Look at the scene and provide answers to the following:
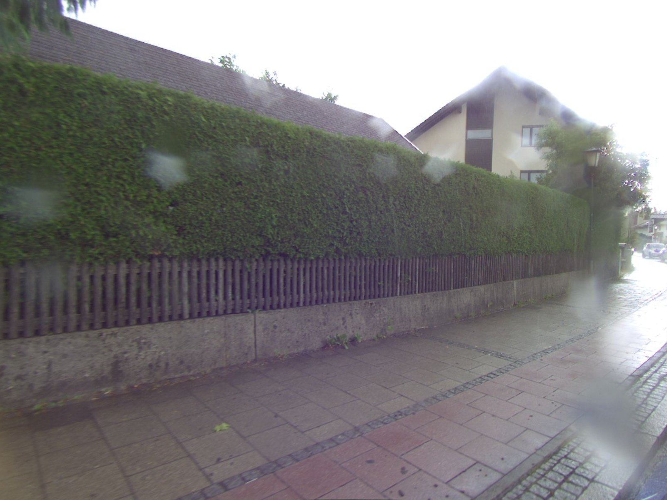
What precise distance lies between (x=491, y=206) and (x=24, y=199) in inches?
274

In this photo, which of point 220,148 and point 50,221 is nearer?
point 50,221

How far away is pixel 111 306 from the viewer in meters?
3.87

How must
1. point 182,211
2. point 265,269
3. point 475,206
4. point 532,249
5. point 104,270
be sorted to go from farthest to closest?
point 532,249
point 475,206
point 265,269
point 182,211
point 104,270

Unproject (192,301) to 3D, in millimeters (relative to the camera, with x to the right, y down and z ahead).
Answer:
(-1355, 480, 4078)

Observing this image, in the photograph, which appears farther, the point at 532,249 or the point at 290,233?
the point at 532,249

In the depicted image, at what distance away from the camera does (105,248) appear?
3.57 meters

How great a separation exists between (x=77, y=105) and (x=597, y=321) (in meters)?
7.89

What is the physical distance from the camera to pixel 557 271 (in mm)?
10521

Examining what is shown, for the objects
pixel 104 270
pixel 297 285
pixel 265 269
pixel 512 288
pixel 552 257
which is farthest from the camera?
pixel 552 257

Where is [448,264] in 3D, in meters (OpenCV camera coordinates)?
(1.93, 0.23, 6.85)

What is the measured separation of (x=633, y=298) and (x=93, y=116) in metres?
11.6

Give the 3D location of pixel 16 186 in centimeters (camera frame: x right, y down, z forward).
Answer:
(-233, -45, 316)

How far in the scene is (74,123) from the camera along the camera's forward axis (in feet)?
11.1

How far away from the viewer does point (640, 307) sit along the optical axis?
8.54 m

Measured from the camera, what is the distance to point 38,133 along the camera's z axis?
3.24m

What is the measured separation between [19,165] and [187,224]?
128 cm

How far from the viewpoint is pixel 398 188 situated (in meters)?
5.79

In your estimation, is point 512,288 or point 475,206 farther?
point 512,288

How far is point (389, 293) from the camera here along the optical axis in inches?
230

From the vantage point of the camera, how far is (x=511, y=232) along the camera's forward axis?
826cm

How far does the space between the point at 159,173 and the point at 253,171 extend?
0.91 metres

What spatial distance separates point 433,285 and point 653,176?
1227 cm
